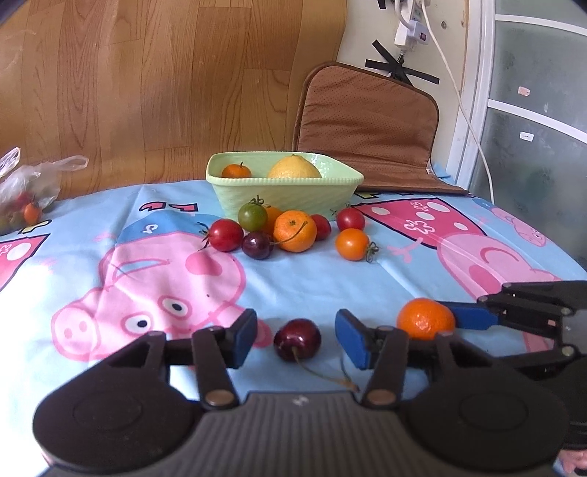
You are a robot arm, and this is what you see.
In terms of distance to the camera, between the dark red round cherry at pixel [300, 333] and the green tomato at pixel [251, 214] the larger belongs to the green tomato.
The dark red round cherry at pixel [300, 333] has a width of 26 mm.
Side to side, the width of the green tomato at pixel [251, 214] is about 25 mm.
